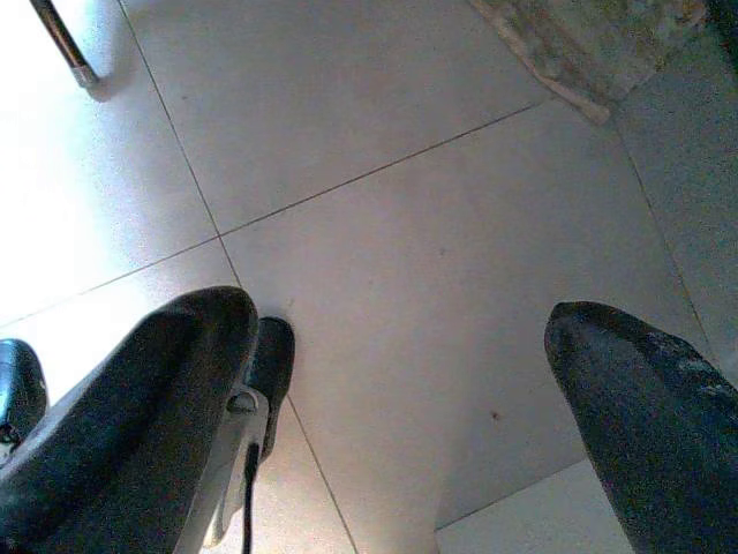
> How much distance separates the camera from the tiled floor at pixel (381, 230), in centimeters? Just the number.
63.4
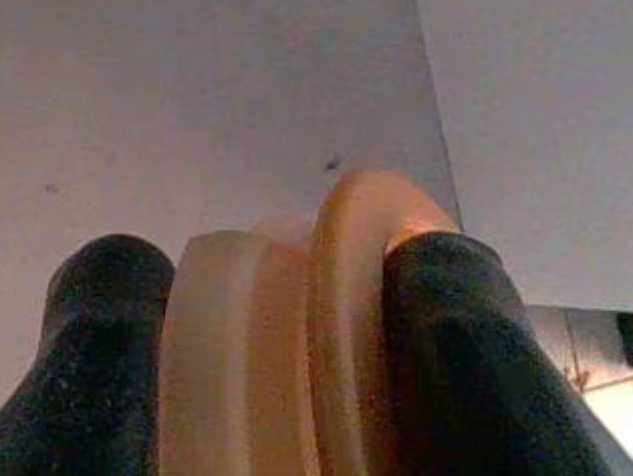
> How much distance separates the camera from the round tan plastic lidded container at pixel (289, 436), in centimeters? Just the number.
7.1
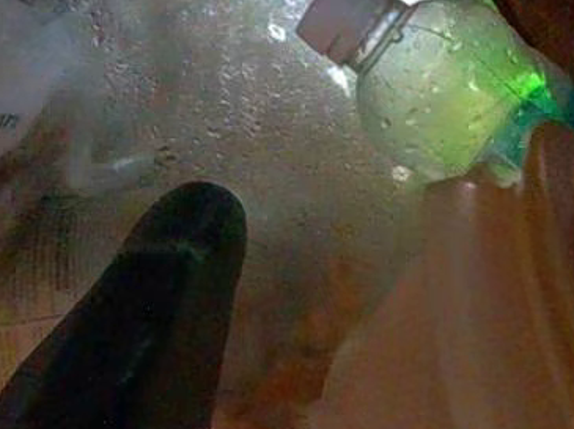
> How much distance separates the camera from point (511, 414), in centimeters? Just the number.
7.4
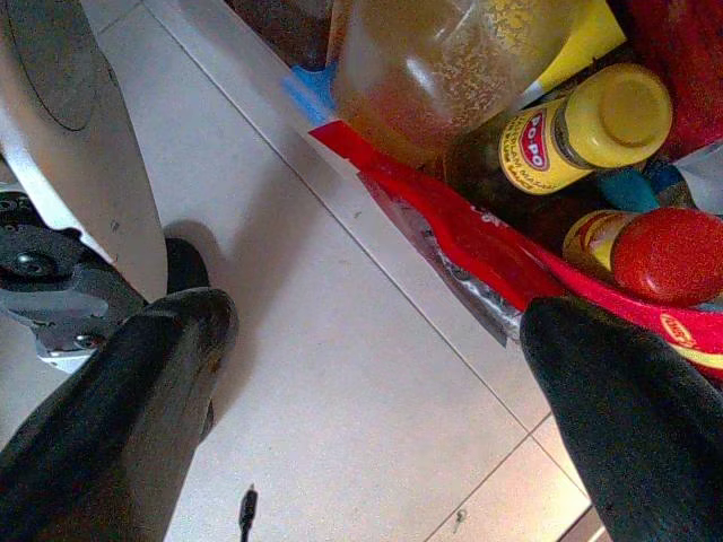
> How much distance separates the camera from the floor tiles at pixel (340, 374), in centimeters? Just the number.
55.4
